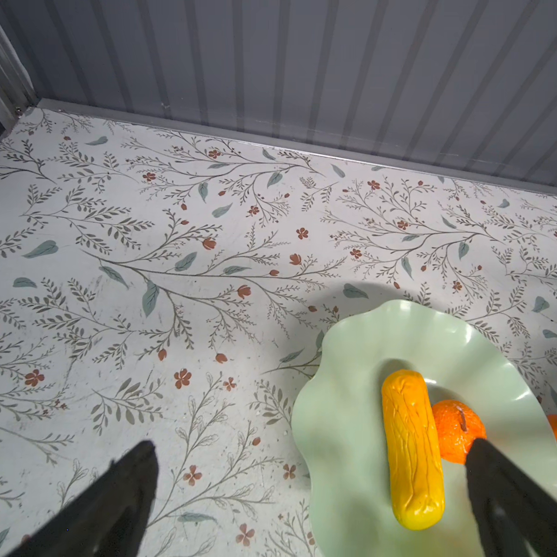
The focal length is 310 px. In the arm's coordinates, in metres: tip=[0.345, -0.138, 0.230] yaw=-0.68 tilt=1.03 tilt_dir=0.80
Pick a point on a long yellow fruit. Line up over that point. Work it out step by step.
Long yellow fruit: at (411, 432)
Where the gripper would land: (270, 479)
Error right in the picture ≈ 0.121 m
Error up in the picture ≈ 0.033 m
Picture right, in the arm's axes = (cos(yaw), sin(yaw)) = (cos(-0.68), sin(-0.68)) = (0.778, -0.629)
Picture up, in the arm's axes = (-sin(yaw), cos(yaw)) = (0.629, 0.778)
Move = error right × picture right + error up × picture up = 0.121 × (0.778, -0.629) + 0.033 × (0.629, 0.778) = (0.115, -0.050) m
Target = tip + move = (0.345, -0.138) + (0.115, -0.050) = (0.460, -0.188) m
Length of the move = √(0.115² + (-0.050)²) = 0.125 m
Lined up to begin with (within 0.02 m)? 0.125 ≥ 0.02, so no
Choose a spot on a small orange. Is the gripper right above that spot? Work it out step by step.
Small orange: at (460, 426)
Where the gripper would land: (270, 479)
Error right in the picture ≈ 0.166 m
Error up in the picture ≈ 0.036 m
Picture right, in the arm's axes = (cos(yaw), sin(yaw)) = (cos(-0.68), sin(-0.68)) = (0.778, -0.629)
Picture up, in the arm's axes = (-sin(yaw), cos(yaw)) = (0.629, 0.778)
Move = error right × picture right + error up × picture up = 0.166 × (0.778, -0.629) + 0.036 × (0.629, 0.778) = (0.152, -0.076) m
Target = tip + move = (0.345, -0.138) + (0.152, -0.076) = (0.497, -0.214) m
Length of the move = √(0.152² + (-0.076)²) = 0.170 m
Lined up (within 0.02 m)? 0.170 ≥ 0.02, so no
